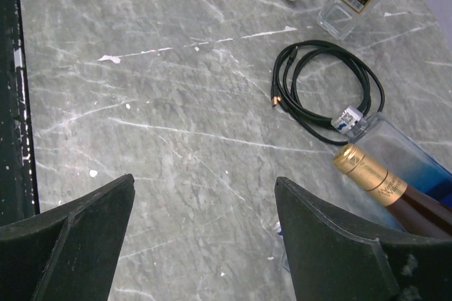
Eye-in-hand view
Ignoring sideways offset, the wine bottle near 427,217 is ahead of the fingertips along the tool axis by 0.03 m.
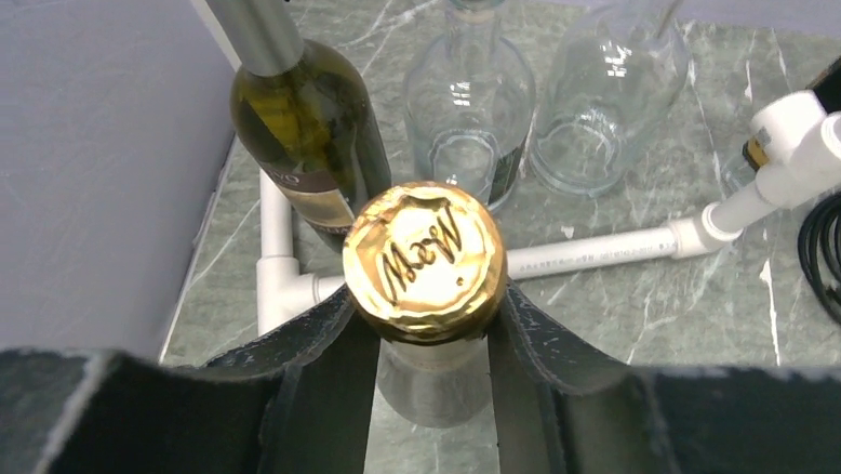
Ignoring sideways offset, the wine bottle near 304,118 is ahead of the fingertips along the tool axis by 0.10 m.
